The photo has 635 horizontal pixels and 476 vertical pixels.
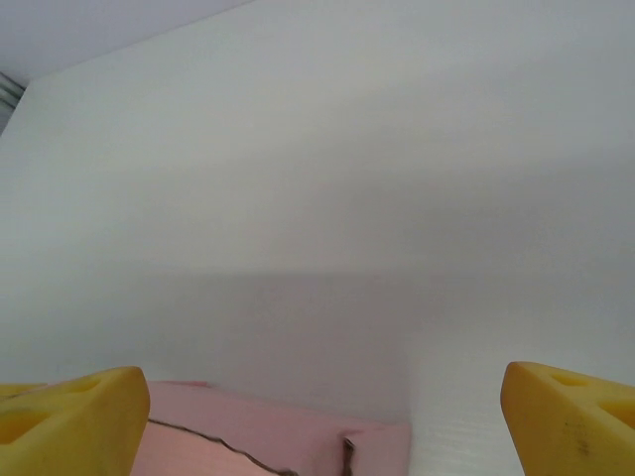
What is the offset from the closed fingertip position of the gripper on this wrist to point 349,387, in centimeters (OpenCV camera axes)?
(1.8, 5.9, 15.1)

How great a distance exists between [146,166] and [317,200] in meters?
0.222

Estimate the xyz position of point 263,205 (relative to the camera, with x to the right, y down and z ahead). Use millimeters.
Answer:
(-49, -27, 336)

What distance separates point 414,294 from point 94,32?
0.590 meters

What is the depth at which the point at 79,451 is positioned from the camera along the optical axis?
7.0cm

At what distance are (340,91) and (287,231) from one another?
5.76 inches

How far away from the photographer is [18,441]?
63 millimetres

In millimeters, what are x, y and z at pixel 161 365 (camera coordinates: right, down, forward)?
(-125, 101, 305)

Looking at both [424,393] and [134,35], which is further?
[134,35]

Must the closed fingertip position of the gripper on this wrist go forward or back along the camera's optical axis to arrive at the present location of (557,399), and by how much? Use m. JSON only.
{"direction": "back", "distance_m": 0.020}

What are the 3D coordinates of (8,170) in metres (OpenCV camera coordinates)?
(-0.441, -0.095, 0.543)

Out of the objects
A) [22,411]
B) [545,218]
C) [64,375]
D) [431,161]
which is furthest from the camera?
[64,375]

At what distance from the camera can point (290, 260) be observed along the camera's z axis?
0.991ft

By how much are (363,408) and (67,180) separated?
445 mm

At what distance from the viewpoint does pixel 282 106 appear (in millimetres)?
382

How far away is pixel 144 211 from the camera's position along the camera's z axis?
0.392 metres

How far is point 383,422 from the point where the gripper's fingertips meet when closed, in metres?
0.158

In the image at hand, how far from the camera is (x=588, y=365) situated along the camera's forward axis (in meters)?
0.204

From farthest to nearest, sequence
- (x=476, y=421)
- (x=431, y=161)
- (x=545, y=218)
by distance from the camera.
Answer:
(x=431, y=161), (x=545, y=218), (x=476, y=421)

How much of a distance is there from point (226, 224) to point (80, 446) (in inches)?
11.01

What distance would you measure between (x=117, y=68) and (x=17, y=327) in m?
0.370

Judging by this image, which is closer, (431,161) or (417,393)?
(417,393)

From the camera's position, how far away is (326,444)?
22.7 centimetres

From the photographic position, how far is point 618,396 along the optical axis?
73 millimetres

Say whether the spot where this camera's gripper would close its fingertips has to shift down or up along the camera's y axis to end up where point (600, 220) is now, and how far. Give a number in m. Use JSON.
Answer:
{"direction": "up", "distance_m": 0.046}

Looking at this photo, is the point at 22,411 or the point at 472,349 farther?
the point at 472,349

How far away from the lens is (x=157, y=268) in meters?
0.352
